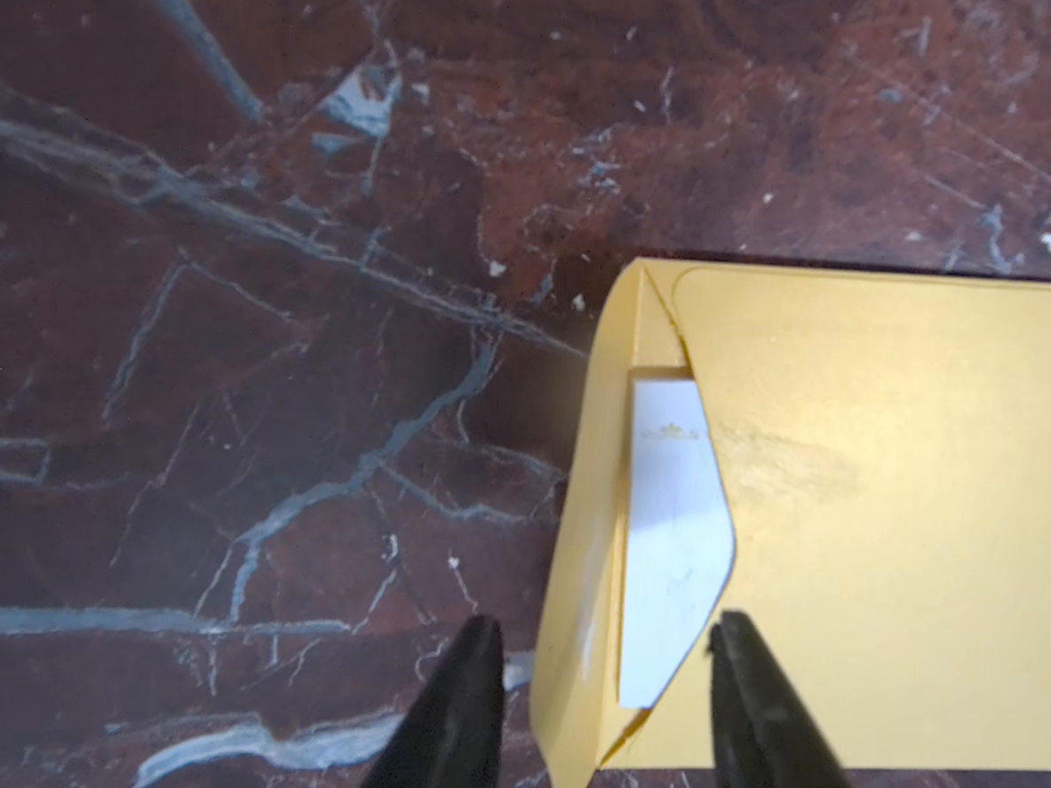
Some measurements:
Suppose the picture is shown in a mirror. Does the yellow envelope near (944, 425) then appear on the left?
yes
Which side edge, left or right, could the yellow envelope near (944, 425) reach with the shorter sideways trip?
right
